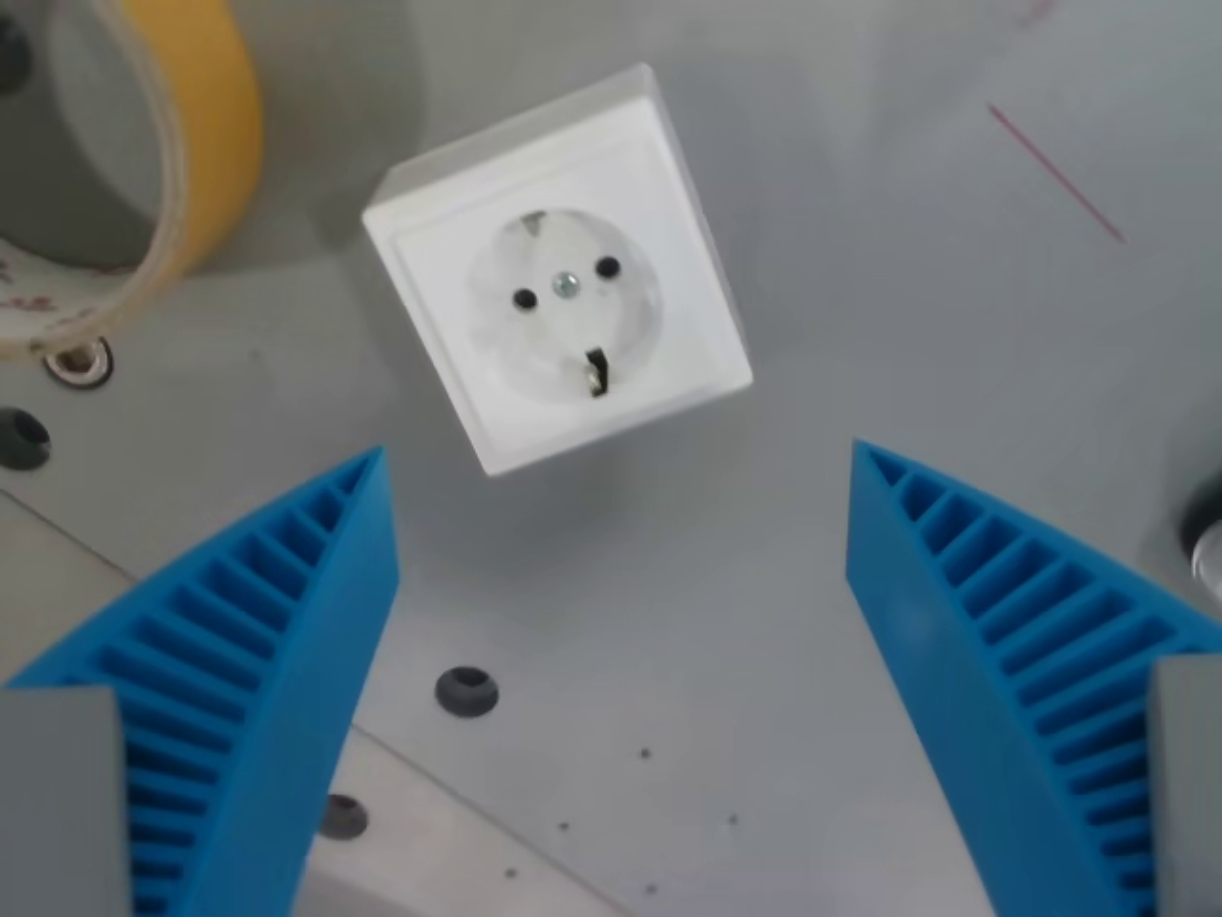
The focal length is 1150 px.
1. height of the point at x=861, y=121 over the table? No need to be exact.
It's 0 mm up.
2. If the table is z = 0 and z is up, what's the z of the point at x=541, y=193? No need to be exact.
It's 47 mm up.
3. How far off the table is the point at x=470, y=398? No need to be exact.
It's 49 mm up.
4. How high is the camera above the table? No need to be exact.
The camera is at 273 mm.
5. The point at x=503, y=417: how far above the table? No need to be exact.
Its height is 49 mm.
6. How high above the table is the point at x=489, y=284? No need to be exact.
It's 40 mm up.
